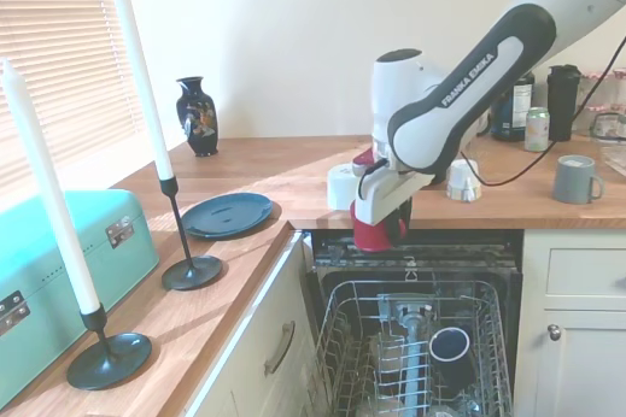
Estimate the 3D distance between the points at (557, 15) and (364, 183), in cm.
35.8
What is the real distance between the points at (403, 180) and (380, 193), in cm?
6.6
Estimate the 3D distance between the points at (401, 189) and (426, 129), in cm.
21.7
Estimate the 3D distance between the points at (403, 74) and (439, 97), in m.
0.120
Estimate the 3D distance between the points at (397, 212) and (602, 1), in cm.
45.4
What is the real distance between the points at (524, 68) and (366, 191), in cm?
31.3
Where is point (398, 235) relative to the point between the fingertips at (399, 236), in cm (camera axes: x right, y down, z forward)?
-0.3, -0.4, -1.8
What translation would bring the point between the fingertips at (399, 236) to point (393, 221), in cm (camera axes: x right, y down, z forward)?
-1.3, -3.2, -3.7
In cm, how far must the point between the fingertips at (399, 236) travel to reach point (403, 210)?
6.9
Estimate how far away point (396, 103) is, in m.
0.710
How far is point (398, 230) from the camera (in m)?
0.871
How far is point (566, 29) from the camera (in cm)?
52.4
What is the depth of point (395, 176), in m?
0.780
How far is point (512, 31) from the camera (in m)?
0.526
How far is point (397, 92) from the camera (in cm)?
70.2
